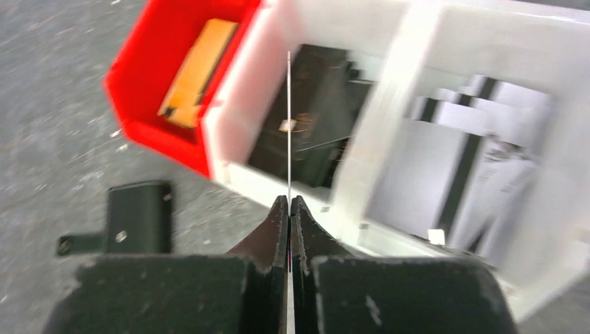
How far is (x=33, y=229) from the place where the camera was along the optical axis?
355 mm

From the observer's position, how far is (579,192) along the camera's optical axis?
0.502 feet

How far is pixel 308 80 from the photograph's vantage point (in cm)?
27.6

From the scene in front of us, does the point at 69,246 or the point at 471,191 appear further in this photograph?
the point at 69,246

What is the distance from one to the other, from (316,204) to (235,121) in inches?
3.68

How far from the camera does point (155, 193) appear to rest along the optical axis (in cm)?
29.6

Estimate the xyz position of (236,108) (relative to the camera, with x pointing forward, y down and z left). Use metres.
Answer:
(0.239, -0.048, 0.046)

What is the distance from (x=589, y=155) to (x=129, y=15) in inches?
19.28

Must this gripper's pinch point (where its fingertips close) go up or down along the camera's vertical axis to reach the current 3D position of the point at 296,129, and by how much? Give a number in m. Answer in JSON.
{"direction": "up", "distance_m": 0.051}

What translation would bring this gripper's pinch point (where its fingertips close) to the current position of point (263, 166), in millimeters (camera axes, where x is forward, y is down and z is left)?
(125, -18, 26)

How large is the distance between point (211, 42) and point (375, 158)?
231 millimetres

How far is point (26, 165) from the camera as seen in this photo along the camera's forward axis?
1.265 feet

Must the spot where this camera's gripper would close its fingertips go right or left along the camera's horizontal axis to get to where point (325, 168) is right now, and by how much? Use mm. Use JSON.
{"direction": "right", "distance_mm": 29}

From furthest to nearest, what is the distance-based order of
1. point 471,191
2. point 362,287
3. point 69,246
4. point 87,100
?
point 87,100
point 69,246
point 471,191
point 362,287

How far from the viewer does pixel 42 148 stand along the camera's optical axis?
38.5 centimetres

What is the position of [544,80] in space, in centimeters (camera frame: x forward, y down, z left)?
(21.5, -6.3, -18.1)

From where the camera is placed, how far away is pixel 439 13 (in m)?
0.194

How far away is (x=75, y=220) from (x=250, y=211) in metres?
0.218

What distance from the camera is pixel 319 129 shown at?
0.259 m

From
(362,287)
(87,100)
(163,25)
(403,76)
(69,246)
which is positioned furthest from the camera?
(87,100)

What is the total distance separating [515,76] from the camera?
0.740 feet

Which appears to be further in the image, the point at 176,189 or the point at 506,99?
the point at 176,189

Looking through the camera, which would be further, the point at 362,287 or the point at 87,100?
the point at 87,100

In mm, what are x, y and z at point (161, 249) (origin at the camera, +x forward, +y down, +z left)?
(285, 78, 126)

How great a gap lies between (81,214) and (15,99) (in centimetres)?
23.3

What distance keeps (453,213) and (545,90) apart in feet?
0.385

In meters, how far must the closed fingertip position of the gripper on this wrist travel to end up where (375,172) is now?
0.061
